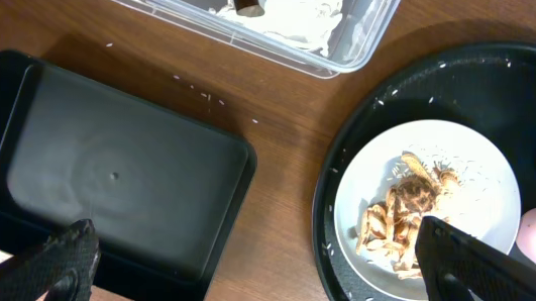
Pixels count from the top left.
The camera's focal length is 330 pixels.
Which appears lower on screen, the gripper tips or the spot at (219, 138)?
the gripper tips
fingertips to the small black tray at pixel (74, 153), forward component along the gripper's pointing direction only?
about 0.225 metres
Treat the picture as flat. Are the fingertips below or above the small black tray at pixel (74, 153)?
below
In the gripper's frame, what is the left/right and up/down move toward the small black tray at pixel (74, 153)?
0.198 metres to the left, 0.113 metres down
